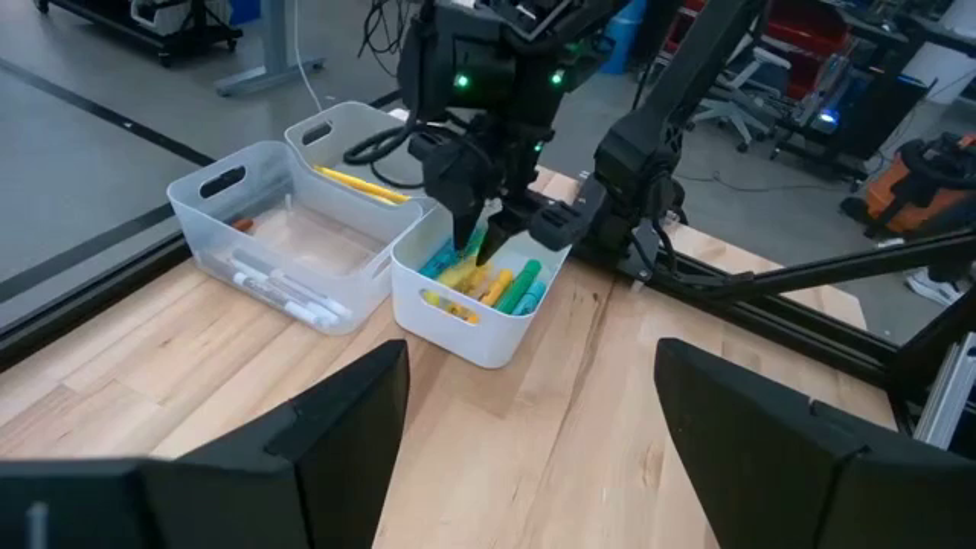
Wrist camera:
Say whether the green highlighter located at (523, 281) is less than 1 meter from the pincer tips. Reply YES or NO.

YES

